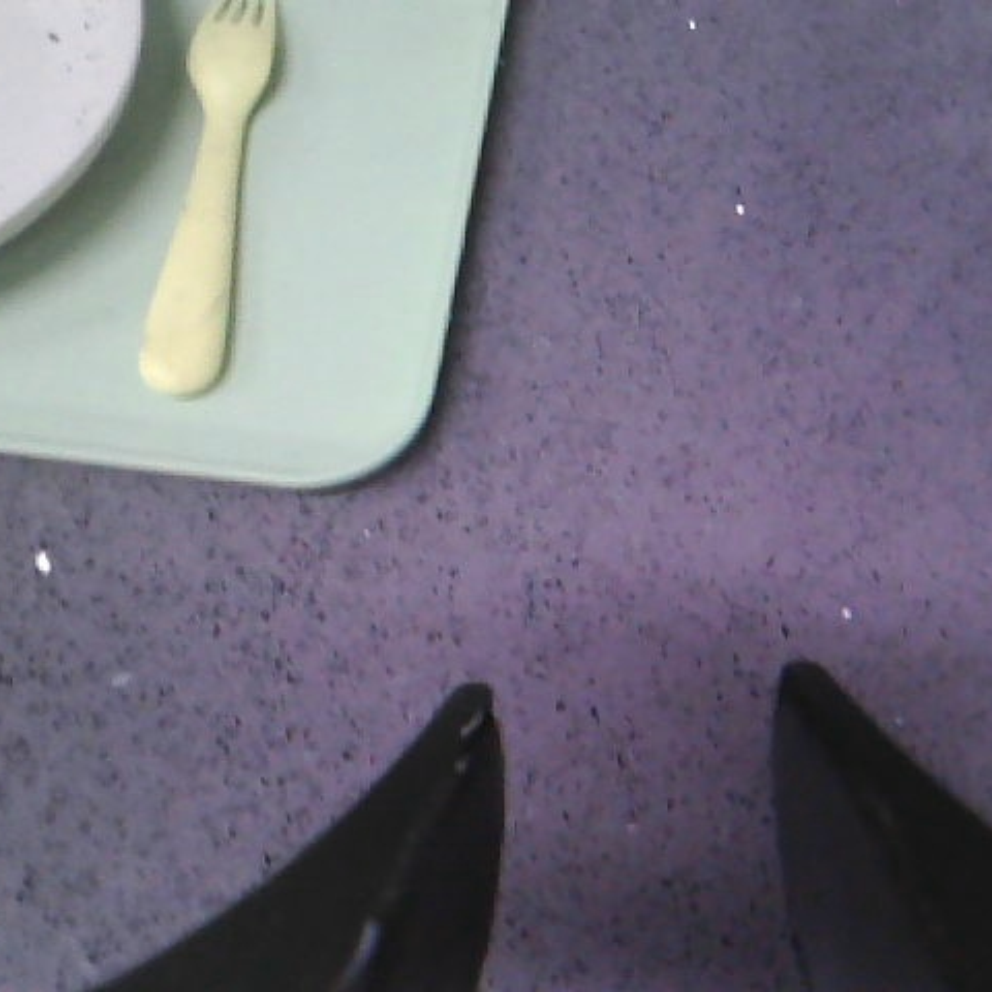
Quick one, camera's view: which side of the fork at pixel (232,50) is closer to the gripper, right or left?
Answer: right
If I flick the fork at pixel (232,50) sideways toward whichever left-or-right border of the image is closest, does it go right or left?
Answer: left
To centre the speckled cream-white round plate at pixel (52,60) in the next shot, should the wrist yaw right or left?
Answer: left
